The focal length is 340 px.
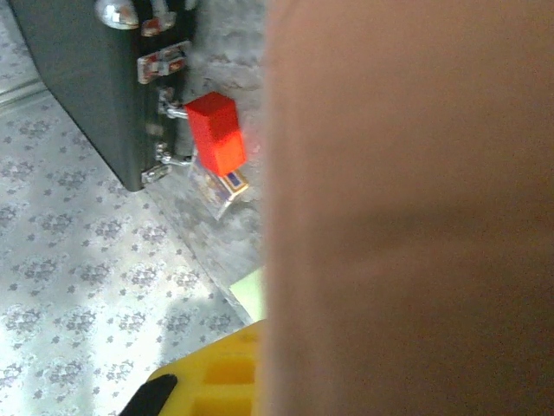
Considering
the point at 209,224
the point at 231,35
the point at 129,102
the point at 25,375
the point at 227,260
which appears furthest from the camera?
the point at 25,375

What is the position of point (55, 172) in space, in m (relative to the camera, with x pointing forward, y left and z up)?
(0.636, 0.422, 0.067)

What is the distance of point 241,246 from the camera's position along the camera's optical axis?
0.44 metres

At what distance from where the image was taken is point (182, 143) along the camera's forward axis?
1.227ft

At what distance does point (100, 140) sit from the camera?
0.38m

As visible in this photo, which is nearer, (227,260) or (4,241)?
(227,260)

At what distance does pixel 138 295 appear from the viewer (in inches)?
25.95

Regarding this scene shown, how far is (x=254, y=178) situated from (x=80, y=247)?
48.4 cm

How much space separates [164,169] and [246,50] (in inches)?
9.20

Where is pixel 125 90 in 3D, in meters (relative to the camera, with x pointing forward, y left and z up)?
(0.249, 0.113, 0.087)

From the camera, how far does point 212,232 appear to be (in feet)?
1.64

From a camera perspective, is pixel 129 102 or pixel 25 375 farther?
pixel 25 375

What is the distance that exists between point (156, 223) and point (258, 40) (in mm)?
564

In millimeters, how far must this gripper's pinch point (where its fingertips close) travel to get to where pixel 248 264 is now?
377

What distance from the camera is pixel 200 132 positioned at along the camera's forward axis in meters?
0.27

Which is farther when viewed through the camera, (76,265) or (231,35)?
(76,265)

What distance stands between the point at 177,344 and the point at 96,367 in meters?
0.15

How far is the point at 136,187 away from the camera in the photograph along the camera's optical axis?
42.2 centimetres

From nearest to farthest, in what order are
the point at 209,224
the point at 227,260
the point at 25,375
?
the point at 209,224, the point at 227,260, the point at 25,375

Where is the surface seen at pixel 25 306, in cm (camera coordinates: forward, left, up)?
(57.9, 43.7, -16.9)

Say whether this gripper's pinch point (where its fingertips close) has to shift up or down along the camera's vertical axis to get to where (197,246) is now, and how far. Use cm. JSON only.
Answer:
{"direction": "down", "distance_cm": 3.3}

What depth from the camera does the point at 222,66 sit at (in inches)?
9.81

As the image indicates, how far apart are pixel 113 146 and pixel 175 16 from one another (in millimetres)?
180

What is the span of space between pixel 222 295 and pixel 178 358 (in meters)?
0.15

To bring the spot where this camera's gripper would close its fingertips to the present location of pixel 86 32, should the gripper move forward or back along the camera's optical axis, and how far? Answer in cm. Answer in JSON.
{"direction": "forward", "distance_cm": 12.6}

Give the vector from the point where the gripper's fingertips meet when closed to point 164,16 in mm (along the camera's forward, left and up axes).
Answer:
(112, 70, 153)

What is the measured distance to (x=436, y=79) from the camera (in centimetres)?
11.4
